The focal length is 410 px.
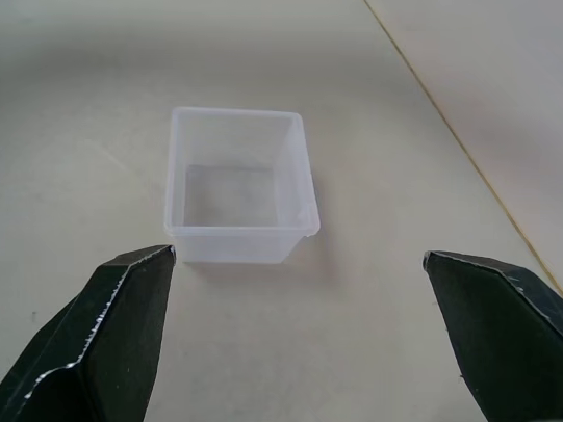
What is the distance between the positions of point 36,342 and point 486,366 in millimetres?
80

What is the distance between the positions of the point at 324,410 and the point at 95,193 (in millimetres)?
181

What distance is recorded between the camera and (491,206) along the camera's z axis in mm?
304

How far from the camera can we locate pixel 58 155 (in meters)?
0.26

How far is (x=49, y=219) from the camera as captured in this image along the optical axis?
0.23 meters

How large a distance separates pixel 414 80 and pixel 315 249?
8.45 inches

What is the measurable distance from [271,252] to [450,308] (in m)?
0.14

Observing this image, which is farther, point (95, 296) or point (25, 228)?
point (25, 228)

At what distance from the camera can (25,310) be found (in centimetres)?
20.0

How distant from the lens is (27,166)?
0.25 m

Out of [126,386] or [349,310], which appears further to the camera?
[349,310]

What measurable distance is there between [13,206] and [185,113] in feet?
0.38

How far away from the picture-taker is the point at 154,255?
0.289ft

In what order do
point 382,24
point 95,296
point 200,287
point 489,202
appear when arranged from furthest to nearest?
1. point 382,24
2. point 489,202
3. point 200,287
4. point 95,296

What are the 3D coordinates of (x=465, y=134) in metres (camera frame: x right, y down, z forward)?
(0.153, -0.064, 0.347)

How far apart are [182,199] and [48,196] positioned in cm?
8.0

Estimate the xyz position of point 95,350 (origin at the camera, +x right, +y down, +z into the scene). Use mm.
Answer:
(-28, 21, 59)

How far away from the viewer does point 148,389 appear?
81 mm

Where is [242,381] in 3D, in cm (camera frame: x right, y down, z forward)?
(-1.9, 8.5, 20.0)

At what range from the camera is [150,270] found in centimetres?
8.3

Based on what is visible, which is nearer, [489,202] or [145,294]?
[145,294]

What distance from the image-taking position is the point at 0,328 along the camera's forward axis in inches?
7.60

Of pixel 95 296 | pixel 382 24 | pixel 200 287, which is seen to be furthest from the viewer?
pixel 382 24
